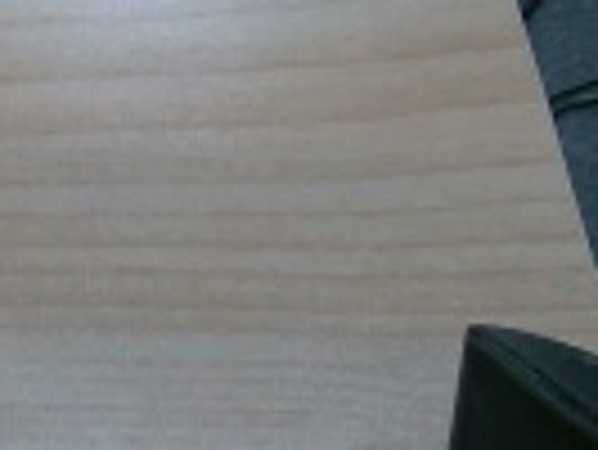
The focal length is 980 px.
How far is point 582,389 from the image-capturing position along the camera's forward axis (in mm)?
84

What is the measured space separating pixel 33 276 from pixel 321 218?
0.038 meters

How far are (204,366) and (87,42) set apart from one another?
0.179 ft

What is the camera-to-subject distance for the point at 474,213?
137mm

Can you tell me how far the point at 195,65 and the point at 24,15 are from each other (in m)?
0.027

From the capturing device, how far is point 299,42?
0.492 feet

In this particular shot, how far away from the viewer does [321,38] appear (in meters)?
0.151

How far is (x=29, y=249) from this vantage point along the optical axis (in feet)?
0.396

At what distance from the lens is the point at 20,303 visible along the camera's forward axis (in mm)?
116

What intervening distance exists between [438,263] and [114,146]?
0.044 m

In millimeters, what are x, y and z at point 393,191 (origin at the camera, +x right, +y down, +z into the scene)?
(11, -4, 137)

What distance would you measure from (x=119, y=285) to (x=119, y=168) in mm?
18

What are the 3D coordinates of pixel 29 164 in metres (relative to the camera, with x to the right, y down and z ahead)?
(-0.036, -0.008, 0.128)

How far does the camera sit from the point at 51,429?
4.24 inches

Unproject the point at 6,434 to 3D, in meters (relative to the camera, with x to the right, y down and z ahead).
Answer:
(-0.033, 0.024, 0.106)

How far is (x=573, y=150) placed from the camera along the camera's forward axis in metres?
1.118

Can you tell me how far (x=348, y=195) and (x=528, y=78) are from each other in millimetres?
35

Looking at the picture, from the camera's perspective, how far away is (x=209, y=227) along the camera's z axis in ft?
0.420
